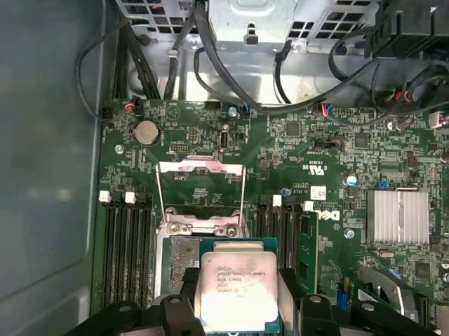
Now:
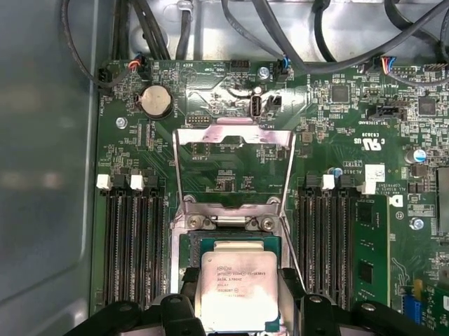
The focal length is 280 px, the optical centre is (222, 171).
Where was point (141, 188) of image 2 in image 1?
[133, 202]
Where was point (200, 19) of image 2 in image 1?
[185, 64]
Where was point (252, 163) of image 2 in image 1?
[222, 183]
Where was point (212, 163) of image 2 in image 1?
[190, 182]
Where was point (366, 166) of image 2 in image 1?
[311, 187]
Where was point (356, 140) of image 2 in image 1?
[304, 166]
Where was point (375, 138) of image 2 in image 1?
[319, 165]
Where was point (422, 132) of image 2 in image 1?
[357, 161]
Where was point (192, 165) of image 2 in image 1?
[174, 183]
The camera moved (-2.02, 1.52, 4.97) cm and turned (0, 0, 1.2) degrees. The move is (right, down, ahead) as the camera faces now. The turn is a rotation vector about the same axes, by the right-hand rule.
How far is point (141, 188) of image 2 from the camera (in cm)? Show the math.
Same point in image 1: (133, 202)
Lens distortion: small
With the camera's turn undone = (133, 202) rotated by (0, 0, -1.2) degrees = (134, 204)
Disparity in y = 204 − 188 = 16 px
Pixels from centre = 204 − 171 = 33 px
Depth = (focal length × move down − pixels from centre × move ahead) / disparity = (280 × 1.52 − 33 × 4.97) / 16 = (425.6 − 164.01) / 16 = 261.59 / 16 = 16.3 cm
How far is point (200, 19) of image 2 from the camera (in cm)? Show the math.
Same point in image 1: (185, 64)
Lens distortion: small
With the camera's turn undone = (185, 64) rotated by (0, 0, -1.2) degrees = (183, 65)
Disparity in y = 65 − 19 = 46 px
Pixels from centre = 65 − 171 = -106 px
Depth = (focal length × move down − pixels from centre × move ahead) / disparity = (280 × 1.52 − (-106) × 4.97) / 46 = (425.6 − (-526.82)) / 46 = 952.42 / 46 = 20.7 cm
